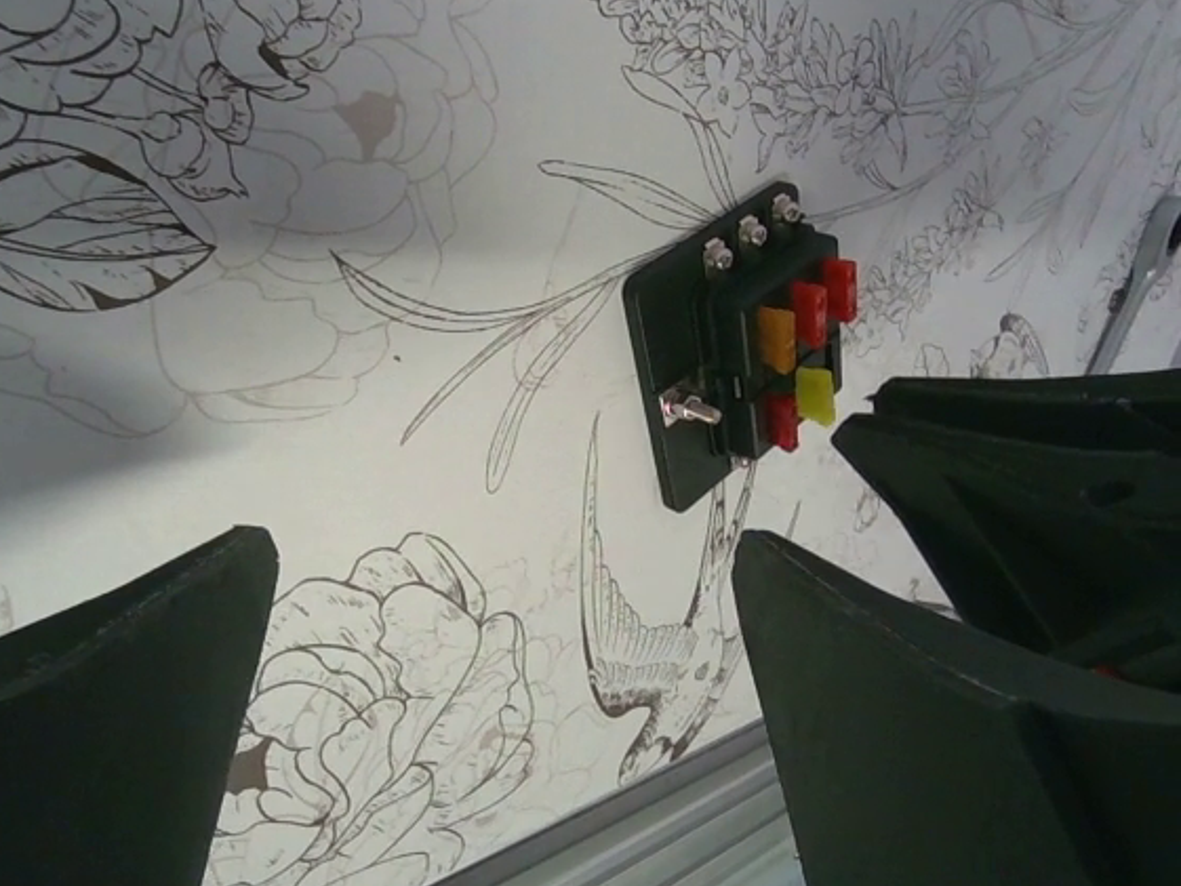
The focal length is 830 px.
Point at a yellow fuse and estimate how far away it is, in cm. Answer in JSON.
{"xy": [813, 379], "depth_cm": 24.7}
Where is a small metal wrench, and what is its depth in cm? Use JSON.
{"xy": [1150, 257], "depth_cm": 46.2}
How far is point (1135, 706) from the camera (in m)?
0.067
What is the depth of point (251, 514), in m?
0.179
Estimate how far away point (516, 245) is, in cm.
19.7
